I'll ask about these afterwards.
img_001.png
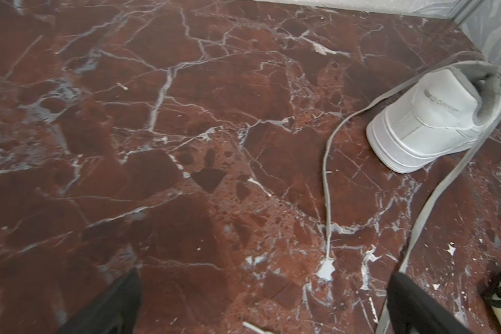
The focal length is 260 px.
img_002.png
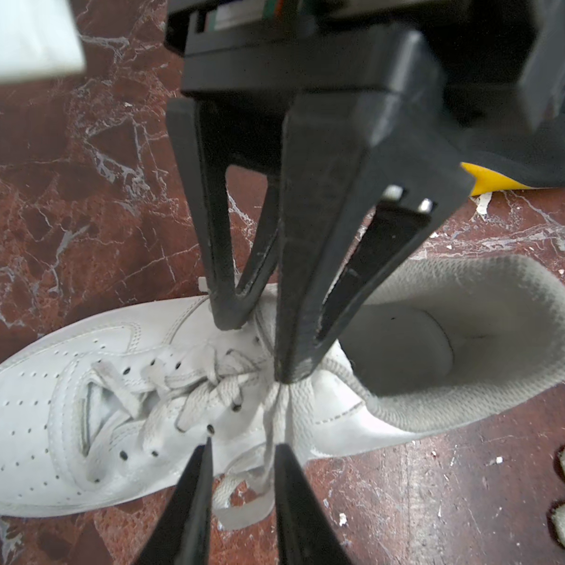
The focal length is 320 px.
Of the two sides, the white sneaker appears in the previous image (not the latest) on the right.
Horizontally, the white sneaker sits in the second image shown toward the left.
